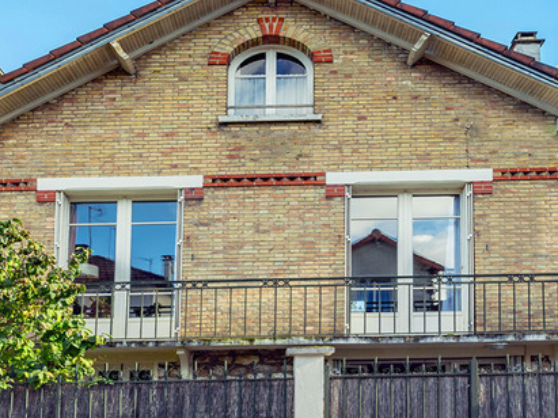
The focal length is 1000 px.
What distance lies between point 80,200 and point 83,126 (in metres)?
1.03

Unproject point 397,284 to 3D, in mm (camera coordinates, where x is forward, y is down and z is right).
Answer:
(13240, 1000, 1569)

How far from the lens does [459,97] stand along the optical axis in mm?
13609

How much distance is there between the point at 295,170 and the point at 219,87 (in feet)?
5.25

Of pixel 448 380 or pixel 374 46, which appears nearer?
pixel 448 380

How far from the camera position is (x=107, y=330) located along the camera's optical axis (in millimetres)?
13504

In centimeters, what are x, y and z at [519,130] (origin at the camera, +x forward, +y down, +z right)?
(1346, -106, 326)

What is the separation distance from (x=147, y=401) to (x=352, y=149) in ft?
16.8

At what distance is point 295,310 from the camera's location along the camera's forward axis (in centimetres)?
1311

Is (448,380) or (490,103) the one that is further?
(490,103)

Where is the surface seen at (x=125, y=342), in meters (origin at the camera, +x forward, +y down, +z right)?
(12.77, 1.70, -1.95)

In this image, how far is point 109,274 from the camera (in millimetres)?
13736

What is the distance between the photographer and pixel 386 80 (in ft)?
45.1

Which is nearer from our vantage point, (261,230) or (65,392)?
(65,392)

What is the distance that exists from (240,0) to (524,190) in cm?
472

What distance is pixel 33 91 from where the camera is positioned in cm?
1369

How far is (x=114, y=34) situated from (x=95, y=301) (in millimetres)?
3583

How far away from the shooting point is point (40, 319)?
1009cm

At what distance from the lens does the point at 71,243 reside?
547 inches

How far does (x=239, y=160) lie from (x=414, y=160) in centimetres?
238

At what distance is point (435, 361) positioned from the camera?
13375 millimetres
